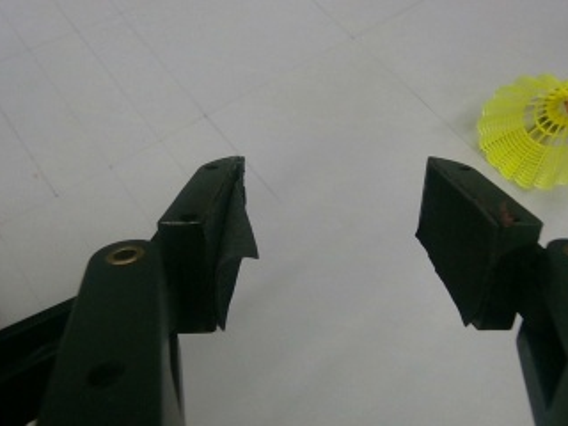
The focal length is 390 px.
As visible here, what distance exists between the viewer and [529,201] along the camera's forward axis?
0.718ft

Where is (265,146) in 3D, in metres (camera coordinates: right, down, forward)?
(-0.010, -0.039, 0.228)

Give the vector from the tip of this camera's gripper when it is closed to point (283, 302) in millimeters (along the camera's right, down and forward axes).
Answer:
(-13, 49, 83)

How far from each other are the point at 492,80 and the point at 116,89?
0.248m

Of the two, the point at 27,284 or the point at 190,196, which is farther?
the point at 27,284

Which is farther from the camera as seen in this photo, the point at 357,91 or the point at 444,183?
the point at 357,91

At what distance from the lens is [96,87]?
0.787ft

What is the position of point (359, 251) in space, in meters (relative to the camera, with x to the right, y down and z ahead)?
(0.040, 0.020, 0.203)

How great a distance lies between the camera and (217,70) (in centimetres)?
25.0

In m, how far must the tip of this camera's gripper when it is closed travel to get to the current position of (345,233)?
0.103

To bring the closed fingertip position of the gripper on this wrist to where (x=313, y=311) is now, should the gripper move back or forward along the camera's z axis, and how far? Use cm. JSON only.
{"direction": "forward", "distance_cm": 8.2}

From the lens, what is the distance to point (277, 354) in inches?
7.09

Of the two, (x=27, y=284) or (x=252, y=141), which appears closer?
(x=27, y=284)

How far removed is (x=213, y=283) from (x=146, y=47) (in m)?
0.225

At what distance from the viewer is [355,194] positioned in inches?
8.54

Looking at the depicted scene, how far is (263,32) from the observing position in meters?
0.266

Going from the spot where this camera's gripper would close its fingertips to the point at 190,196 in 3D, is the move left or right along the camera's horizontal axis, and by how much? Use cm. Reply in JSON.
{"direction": "left", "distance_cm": 3.3}

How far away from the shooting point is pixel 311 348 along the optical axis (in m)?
0.181

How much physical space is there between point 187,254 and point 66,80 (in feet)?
0.711

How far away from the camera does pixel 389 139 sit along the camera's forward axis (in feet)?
0.766

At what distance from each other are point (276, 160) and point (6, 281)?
0.144 meters

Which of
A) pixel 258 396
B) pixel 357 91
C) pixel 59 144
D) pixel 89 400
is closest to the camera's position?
pixel 89 400

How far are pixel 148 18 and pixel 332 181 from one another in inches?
6.71

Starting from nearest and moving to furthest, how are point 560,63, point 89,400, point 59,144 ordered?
point 89,400, point 59,144, point 560,63

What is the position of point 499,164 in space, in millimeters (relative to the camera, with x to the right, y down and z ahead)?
(133, -30, 227)

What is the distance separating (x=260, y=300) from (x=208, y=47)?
0.171m

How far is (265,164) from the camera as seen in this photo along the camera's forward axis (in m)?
0.223
